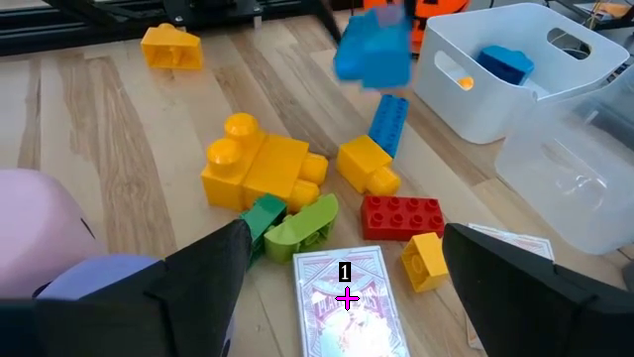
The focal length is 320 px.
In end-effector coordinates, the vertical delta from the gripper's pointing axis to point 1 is ninety-four millimetres down.
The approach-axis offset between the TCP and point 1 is seventy-nine millimetres.
